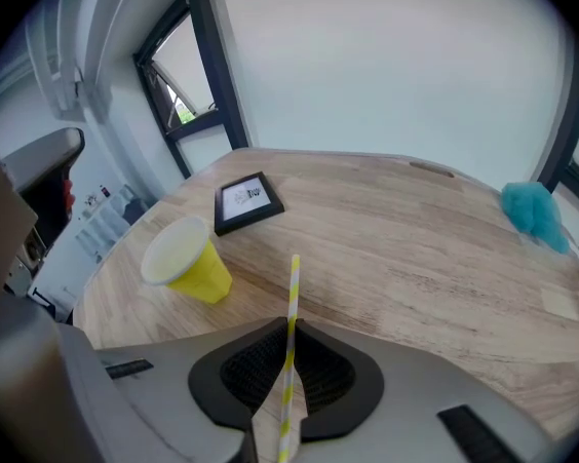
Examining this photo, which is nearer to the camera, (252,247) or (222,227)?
(252,247)

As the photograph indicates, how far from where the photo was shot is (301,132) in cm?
70.3

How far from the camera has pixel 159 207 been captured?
1.168 ft

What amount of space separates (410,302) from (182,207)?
1.423 feet

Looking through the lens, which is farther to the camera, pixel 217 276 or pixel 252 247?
pixel 252 247

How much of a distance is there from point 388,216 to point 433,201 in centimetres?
10.4

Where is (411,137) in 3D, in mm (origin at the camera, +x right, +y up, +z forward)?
(486, 391, 475)

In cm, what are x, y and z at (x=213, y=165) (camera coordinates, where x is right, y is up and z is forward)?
(-26.0, 22.5, 48.1)

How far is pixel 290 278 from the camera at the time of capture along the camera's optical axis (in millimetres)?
158

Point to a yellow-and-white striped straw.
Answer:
(292,306)

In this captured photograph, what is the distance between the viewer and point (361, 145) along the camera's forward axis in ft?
1.999

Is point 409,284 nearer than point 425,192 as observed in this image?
Yes

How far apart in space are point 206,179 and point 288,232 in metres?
0.344

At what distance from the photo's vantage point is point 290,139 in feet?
2.489

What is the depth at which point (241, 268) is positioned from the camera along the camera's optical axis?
0.178 metres

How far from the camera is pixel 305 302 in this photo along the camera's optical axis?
0.452 ft

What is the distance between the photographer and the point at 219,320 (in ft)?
0.449

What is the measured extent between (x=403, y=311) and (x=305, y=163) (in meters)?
0.341
